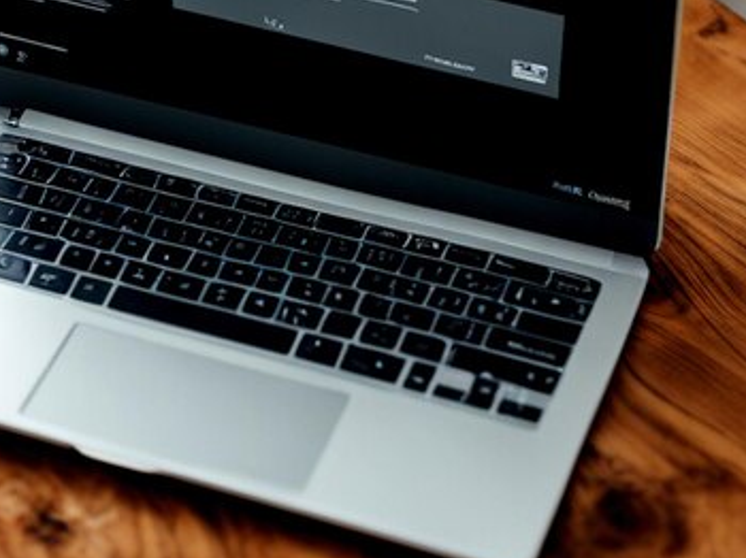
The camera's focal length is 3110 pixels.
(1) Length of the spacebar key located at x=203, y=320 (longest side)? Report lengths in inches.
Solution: It comes to about 3.1 in.
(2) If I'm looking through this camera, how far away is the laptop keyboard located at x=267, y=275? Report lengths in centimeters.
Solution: Its depth is about 130.2 cm.
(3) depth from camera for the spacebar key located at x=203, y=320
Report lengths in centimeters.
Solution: The spacebar key located at x=203, y=320 sits about 128.9 cm away.
